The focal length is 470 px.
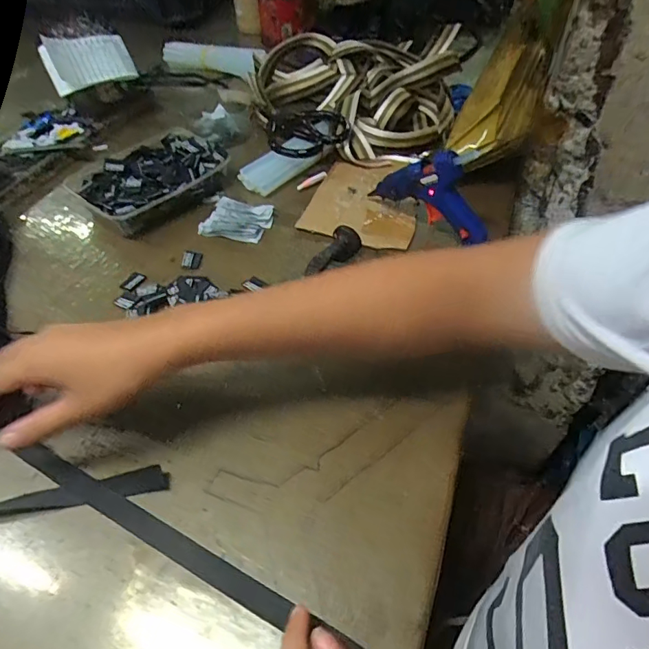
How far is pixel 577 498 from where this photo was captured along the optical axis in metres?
0.217

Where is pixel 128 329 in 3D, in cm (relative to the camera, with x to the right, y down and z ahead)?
(-12.6, 0.3, 30.3)

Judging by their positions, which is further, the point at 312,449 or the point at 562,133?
the point at 562,133

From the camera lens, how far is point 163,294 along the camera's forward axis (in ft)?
1.502

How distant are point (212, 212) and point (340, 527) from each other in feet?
1.258

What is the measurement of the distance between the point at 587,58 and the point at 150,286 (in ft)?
1.537

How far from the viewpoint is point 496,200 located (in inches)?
24.21

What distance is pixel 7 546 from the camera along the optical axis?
320 millimetres

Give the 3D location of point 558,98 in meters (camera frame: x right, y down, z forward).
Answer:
(0.238, -0.229, 0.480)

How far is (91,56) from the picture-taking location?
635 mm

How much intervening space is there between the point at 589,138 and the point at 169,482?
1.661 ft

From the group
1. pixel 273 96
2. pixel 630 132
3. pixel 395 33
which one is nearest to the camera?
pixel 630 132

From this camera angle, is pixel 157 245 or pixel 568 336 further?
pixel 157 245

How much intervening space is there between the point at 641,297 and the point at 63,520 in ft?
1.244

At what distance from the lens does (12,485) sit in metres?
0.346

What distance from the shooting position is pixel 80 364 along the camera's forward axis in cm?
29.4

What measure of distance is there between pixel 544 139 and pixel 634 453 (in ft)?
1.370

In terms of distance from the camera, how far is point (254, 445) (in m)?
0.369

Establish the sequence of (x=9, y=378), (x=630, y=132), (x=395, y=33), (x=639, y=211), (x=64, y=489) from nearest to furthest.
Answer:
(x=639, y=211) → (x=9, y=378) → (x=64, y=489) → (x=630, y=132) → (x=395, y=33)

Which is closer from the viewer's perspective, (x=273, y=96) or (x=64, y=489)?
(x=64, y=489)

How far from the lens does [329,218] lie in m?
0.544

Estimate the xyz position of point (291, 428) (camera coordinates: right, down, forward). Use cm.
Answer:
(-2.7, 8.3, 37.8)

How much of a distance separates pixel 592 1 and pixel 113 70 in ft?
1.882
